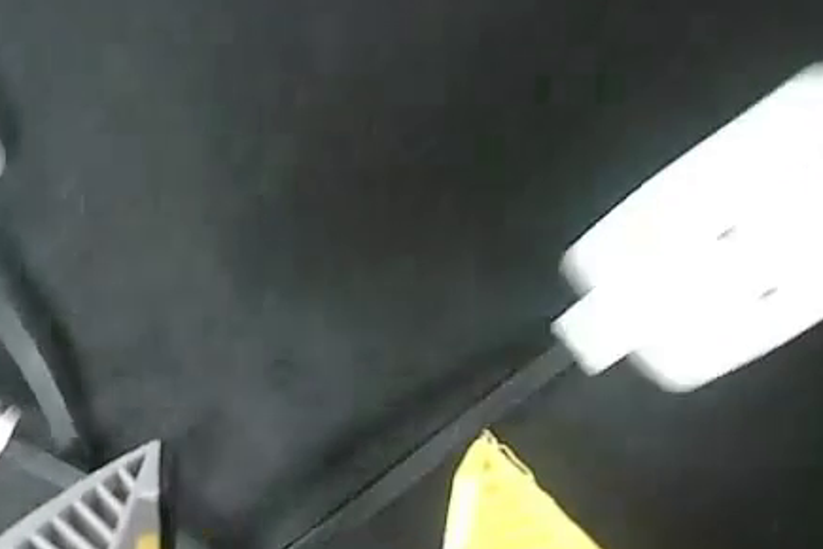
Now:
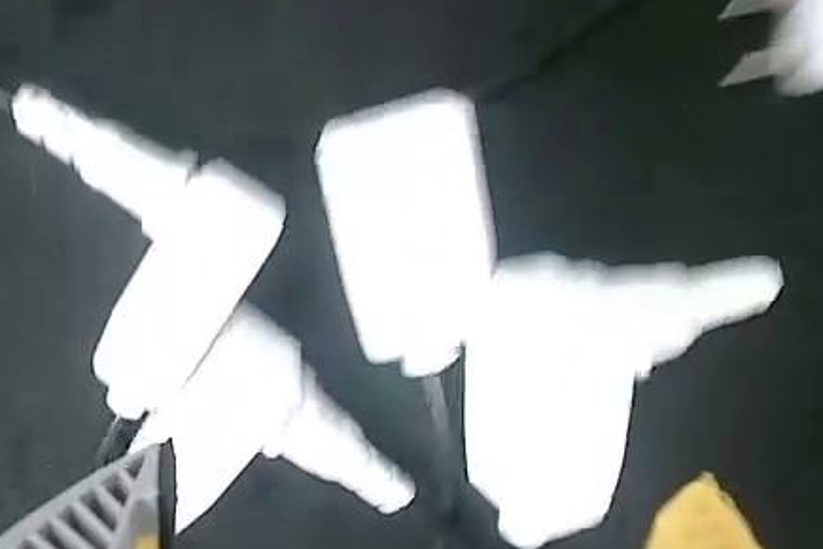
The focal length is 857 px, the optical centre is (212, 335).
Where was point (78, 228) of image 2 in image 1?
out of view
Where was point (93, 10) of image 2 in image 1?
out of view
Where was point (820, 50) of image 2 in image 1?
out of view
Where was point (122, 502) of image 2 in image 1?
on the gripper
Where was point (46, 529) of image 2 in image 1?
on the gripper
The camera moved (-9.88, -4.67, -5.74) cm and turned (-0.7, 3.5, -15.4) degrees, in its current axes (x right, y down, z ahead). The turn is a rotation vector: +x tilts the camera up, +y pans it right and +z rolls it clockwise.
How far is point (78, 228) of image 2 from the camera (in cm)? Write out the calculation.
In image 1: out of view, so can't triangulate
Estimated depth ≈ 21.4 cm
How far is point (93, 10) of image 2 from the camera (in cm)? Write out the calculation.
In image 1: out of view, so can't triangulate
Estimated depth ≈ 19.7 cm
